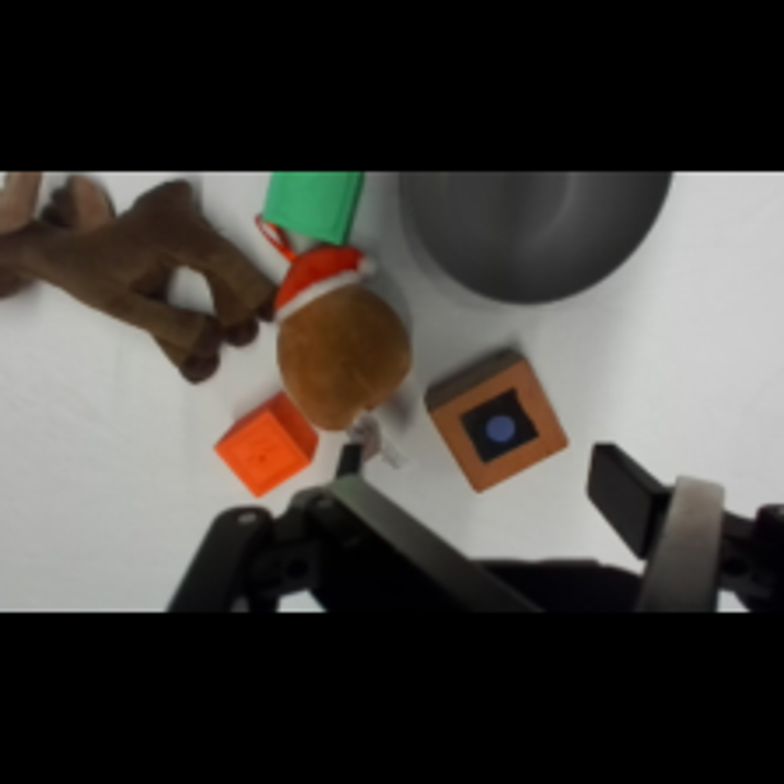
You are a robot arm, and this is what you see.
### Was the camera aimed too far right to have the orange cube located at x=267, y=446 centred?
Yes.

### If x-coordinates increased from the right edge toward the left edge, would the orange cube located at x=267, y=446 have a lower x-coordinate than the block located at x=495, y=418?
No.

